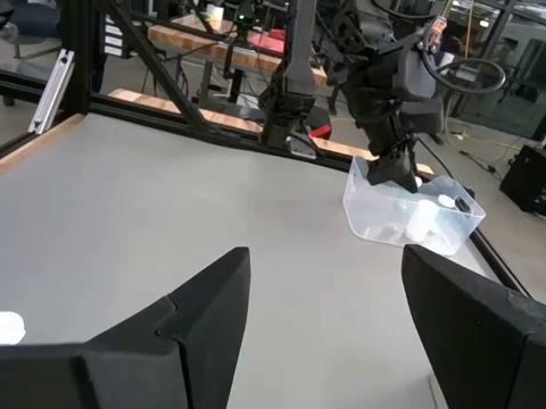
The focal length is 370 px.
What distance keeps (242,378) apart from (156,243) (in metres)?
0.192

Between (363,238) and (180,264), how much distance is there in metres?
0.270

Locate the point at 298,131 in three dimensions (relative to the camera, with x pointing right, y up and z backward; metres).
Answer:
(0.053, 0.148, -0.741)

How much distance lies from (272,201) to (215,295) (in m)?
0.499

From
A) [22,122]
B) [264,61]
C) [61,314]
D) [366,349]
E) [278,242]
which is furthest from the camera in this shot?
[264,61]

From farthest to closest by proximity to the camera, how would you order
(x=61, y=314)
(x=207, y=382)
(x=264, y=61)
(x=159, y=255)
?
(x=264, y=61) > (x=159, y=255) > (x=61, y=314) > (x=207, y=382)

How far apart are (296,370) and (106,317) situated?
0.175m

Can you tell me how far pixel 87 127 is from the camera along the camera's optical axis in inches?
25.34

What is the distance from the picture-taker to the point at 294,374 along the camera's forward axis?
1.069ft

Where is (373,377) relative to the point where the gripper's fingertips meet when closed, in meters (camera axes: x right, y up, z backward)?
(0.076, -0.145, -0.231)

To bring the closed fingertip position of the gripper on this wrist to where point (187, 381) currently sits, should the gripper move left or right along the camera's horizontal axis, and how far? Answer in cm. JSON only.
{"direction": "left", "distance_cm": 3.2}

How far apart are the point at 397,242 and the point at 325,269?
0.492ft

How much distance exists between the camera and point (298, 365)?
335 millimetres

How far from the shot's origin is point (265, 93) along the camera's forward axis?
2.267 ft

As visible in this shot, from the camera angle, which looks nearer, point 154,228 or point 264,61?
point 154,228

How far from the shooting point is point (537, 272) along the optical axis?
7.349 feet

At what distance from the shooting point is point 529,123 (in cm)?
456.4

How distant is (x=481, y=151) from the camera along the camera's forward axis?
13.872ft

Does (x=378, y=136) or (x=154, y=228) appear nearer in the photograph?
(x=154, y=228)

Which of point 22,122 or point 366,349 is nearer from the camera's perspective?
point 366,349

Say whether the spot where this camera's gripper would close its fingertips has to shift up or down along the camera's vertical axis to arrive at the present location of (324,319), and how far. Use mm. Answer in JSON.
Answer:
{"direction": "down", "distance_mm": 105}

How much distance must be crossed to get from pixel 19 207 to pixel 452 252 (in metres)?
0.582

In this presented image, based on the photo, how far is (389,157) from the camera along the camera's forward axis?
50.0 cm

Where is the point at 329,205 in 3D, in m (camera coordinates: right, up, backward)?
(0.095, -0.001, -0.609)

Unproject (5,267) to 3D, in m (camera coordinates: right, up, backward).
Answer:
(-0.248, -0.059, -0.358)

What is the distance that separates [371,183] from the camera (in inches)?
20.64

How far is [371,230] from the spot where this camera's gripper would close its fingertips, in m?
0.447
